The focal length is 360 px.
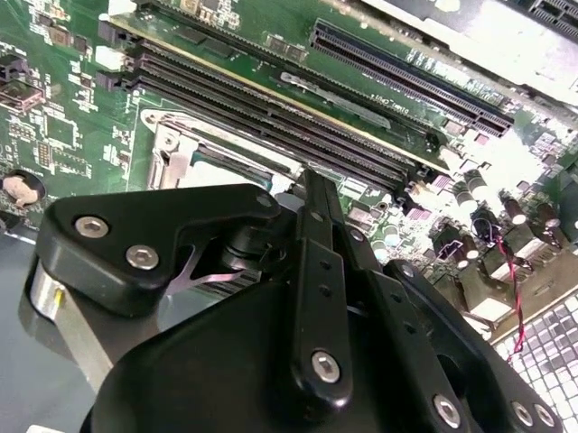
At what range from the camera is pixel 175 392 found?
0.05m

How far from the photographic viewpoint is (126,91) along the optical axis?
15.3 centimetres

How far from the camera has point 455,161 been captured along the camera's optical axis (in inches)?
5.85

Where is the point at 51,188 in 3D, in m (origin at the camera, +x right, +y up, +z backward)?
(-0.141, 0.016, -0.213)

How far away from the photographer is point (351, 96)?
0.15 meters

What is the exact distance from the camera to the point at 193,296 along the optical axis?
0.829 feet

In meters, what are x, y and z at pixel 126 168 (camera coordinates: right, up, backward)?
(-0.088, 0.026, -0.196)

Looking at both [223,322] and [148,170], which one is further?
[148,170]

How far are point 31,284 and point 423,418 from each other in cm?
8.3

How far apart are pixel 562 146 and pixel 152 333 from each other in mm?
181

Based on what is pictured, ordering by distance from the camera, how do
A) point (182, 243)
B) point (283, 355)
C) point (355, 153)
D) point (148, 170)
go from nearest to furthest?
point (283, 355) → point (182, 243) → point (355, 153) → point (148, 170)

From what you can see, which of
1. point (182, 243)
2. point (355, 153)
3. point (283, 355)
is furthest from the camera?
point (355, 153)

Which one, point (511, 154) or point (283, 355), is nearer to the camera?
point (283, 355)

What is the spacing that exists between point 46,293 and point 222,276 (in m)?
0.04

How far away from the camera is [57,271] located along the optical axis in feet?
0.23

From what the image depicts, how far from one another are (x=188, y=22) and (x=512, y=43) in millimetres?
117

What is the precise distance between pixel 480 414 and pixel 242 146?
14.2cm

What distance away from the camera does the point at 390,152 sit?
0.17m

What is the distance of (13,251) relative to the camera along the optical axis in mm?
225

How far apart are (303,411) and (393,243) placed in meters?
0.15

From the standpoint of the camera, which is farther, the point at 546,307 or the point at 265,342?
the point at 546,307

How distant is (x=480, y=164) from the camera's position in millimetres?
168

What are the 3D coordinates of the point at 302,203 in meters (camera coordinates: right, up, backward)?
(0.006, 0.004, -0.130)
